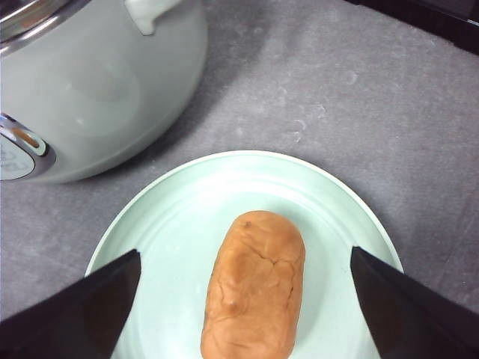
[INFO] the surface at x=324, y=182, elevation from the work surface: 2.4cm.
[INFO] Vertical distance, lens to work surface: 23.5cm.
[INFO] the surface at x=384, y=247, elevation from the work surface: 2.5cm.
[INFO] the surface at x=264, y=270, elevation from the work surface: 5.6cm.
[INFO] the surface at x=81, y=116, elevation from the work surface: 8.0cm.
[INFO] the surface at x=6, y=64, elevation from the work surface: 12.9cm.
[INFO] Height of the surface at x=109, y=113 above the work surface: 7.1cm.
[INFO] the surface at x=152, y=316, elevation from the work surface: 0.0cm.
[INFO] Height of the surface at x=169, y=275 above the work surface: 0.0cm.
